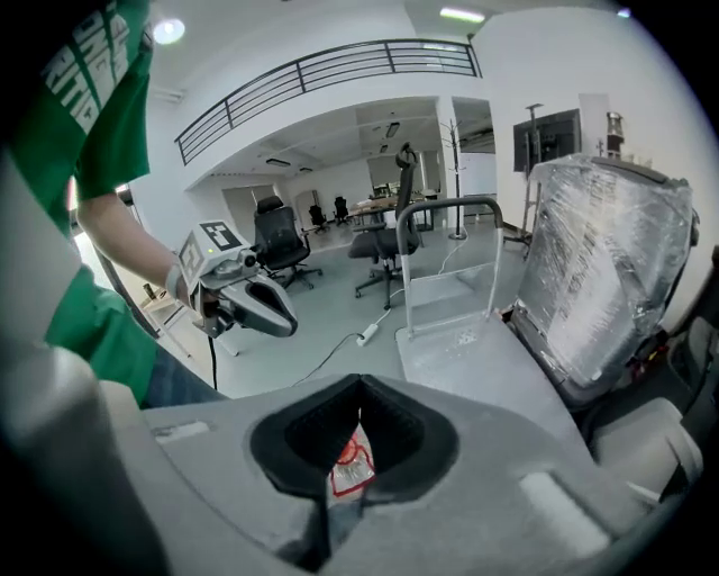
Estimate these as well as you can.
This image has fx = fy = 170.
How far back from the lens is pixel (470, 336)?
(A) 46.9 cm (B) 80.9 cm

B

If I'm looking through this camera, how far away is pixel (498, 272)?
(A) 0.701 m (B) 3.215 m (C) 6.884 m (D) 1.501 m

A

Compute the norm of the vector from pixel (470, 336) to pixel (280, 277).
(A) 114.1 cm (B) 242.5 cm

B

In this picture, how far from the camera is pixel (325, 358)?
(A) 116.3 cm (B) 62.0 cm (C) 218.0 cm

A

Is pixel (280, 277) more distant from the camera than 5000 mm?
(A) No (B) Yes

A

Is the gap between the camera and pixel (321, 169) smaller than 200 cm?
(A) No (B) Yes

A

